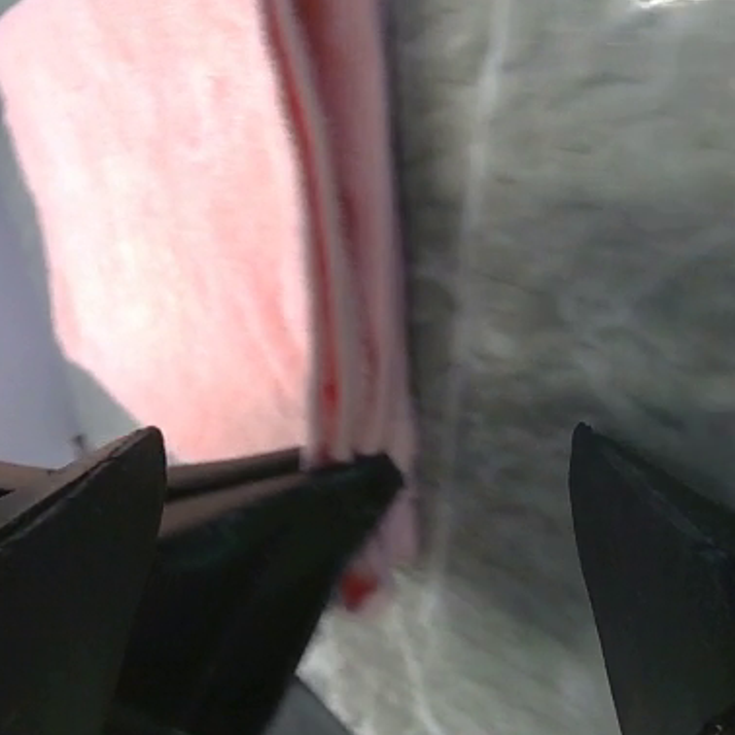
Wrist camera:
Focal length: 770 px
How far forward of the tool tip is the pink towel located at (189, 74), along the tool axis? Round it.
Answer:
The along-axis distance from the fingertips to the pink towel works out to 4 inches.
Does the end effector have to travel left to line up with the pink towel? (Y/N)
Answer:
Y
